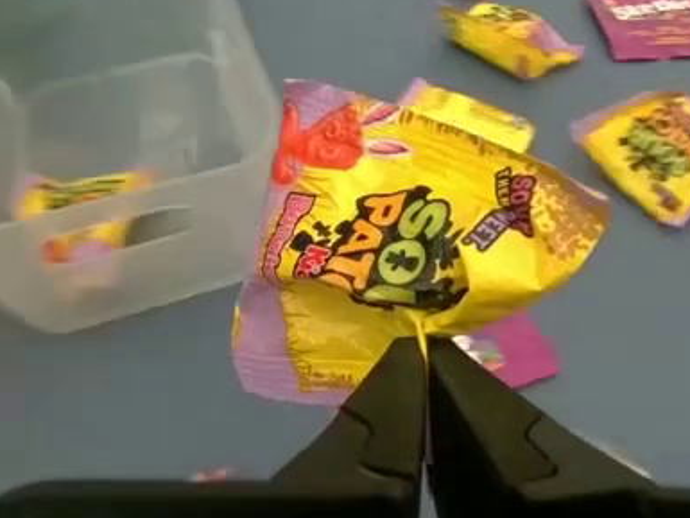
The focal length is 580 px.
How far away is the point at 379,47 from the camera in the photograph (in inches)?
14.64

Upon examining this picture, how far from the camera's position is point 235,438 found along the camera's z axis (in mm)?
234

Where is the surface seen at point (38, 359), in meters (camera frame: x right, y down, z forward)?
(-0.133, 0.044, 0.258)

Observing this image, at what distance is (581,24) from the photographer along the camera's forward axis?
38.0cm

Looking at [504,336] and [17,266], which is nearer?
[17,266]

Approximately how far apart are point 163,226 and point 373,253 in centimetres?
15.0

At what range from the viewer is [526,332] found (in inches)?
9.96

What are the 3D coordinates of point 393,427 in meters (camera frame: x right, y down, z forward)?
(0.006, 0.020, 0.070)

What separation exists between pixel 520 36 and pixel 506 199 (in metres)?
0.264

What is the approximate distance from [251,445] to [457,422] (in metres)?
0.172

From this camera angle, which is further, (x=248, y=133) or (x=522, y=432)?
(x=248, y=133)

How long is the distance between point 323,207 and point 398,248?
0.018 metres

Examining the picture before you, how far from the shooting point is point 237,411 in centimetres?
24.1

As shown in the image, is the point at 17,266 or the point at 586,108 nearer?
the point at 17,266

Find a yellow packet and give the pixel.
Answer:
(405,241)

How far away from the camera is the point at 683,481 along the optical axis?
0.217 meters

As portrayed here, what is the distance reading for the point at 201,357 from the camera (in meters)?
0.255

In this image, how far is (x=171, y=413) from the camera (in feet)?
0.793
